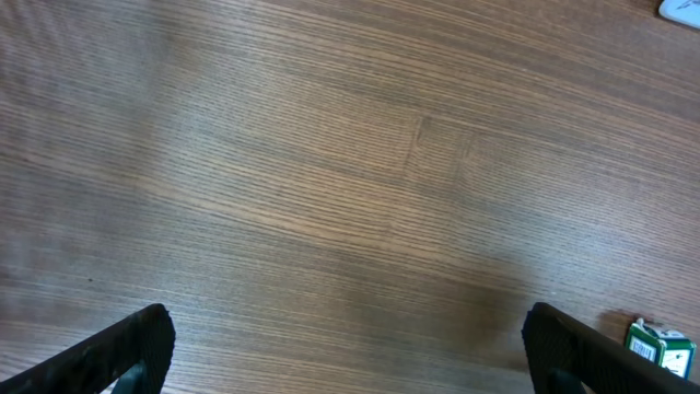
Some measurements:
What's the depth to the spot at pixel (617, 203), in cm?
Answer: 25.8
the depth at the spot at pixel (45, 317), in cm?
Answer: 22.7
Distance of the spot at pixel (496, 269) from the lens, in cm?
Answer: 25.4
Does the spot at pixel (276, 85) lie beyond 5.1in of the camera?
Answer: yep
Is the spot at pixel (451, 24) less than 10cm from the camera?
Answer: nope
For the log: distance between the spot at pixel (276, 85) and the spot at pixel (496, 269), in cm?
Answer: 19.7
